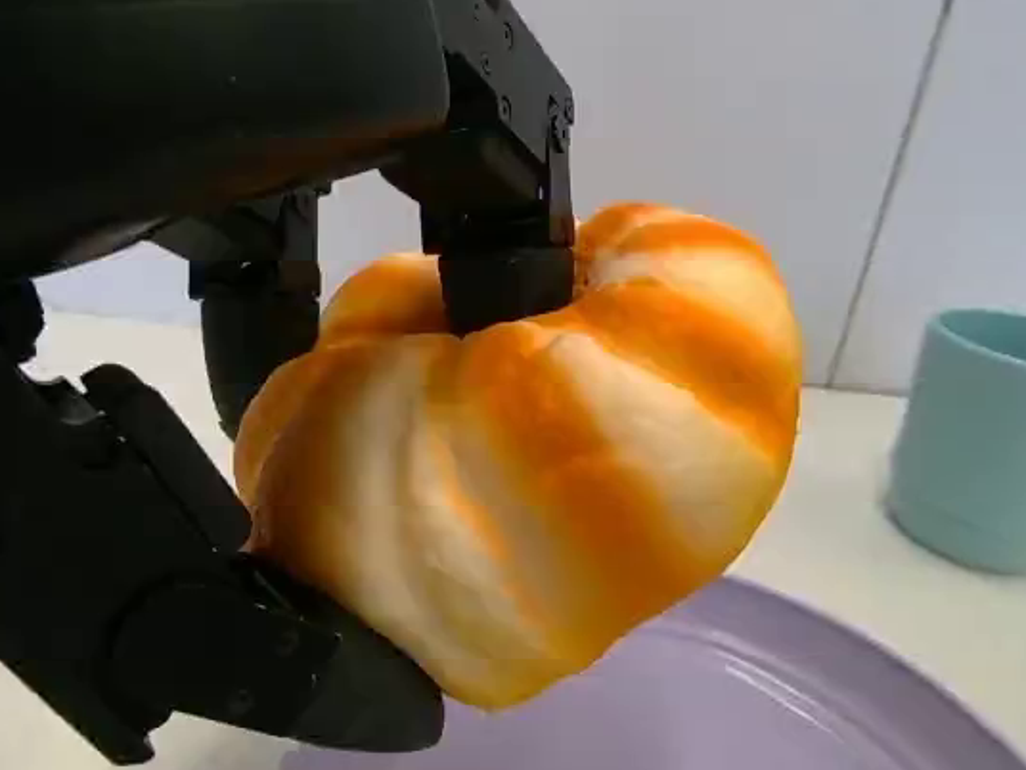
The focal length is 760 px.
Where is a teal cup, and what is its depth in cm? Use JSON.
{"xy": [975, 493], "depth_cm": 33.0}
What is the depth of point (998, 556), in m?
0.334
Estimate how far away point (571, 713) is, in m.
0.233
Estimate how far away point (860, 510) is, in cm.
37.9
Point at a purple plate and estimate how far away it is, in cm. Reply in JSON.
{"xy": [741, 684], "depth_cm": 24.3}
